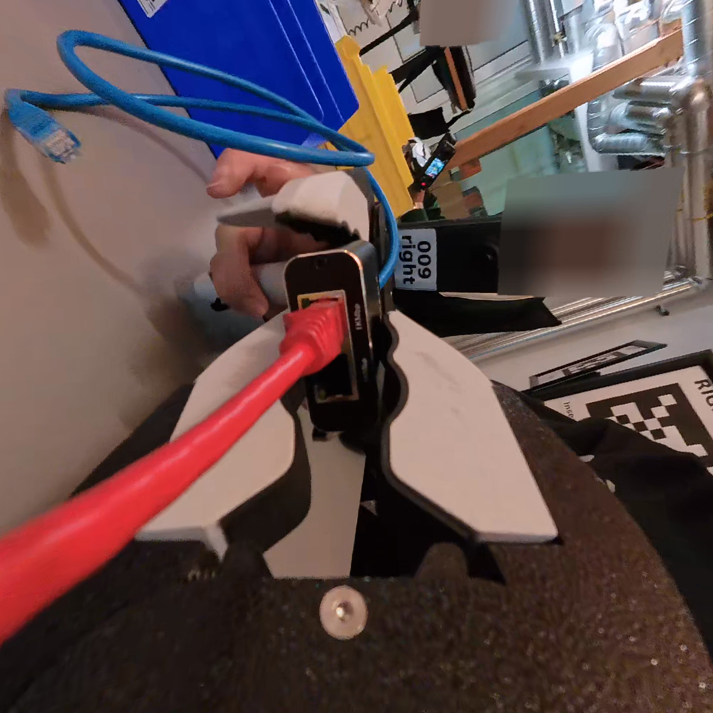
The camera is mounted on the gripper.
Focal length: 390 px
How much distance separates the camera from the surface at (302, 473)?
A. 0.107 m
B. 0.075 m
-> B.
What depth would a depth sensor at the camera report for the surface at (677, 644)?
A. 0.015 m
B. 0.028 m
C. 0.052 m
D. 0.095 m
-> C.
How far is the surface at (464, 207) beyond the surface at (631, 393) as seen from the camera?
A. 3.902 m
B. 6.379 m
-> A.
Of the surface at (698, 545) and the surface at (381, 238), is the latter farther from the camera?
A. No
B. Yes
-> A.
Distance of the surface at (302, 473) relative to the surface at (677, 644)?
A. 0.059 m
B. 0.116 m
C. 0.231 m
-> A.
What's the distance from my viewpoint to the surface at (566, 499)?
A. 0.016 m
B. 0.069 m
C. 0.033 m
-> B.
